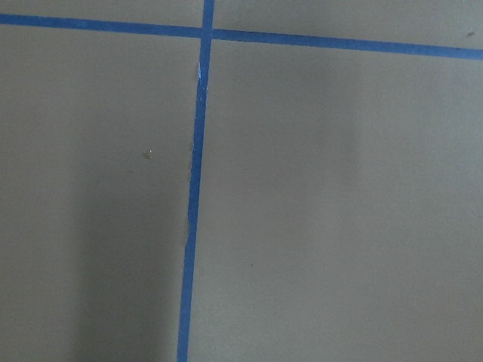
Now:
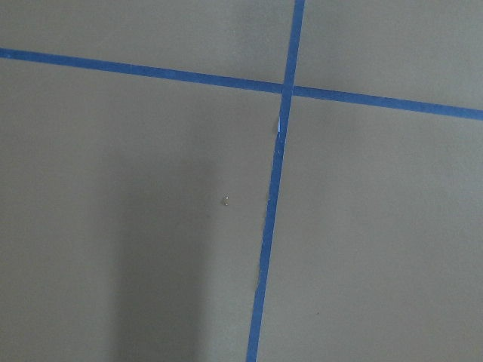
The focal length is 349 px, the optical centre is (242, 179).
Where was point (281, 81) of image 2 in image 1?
[199, 25]
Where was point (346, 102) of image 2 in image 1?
[268, 44]
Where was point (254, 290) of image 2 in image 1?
[184, 245]
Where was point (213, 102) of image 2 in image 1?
[129, 51]
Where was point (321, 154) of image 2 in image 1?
[246, 99]
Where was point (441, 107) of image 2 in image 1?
[366, 43]
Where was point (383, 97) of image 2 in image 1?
[306, 36]
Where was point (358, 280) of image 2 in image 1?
[292, 227]
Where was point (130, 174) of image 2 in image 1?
[45, 132]
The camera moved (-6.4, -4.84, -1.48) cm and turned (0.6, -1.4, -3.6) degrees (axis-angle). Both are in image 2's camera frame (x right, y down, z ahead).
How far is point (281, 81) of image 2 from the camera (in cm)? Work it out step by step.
In image 1: (199, 25)
Lens distortion: small
With the camera's turn undone = (199, 25) rotated by (-0.6, 1.4, 3.6) degrees = (217, 28)
Disparity in x = 217 - 281 = -64 px
Pixels from centre = 217 - 242 = -25 px
Depth = (focal length * move right - pixels from centre * move ahead) / disparity = (349 * (-6.4) - (-25) * (-1.48)) / (-64) = (-2233.6 - 37) / (-64) = -2270.6 / (-64) = 35.5 cm
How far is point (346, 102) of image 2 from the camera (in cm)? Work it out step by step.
In image 1: (268, 44)
Lens distortion: small
With the camera's turn undone = (268, 44) rotated by (-0.6, 1.4, 3.6) degrees = (285, 50)
Disparity in x = 285 - 346 = -61 px
Pixels from centre = 285 - 242 = 43 px
Depth = (focal length * move right - pixels from centre * move ahead) / disparity = (349 * (-6.4) - 43 * (-1.48)) / (-61) = (-2233.6 - (-63.64)) / (-61) = -2169.96 / (-61) = 35.6 cm
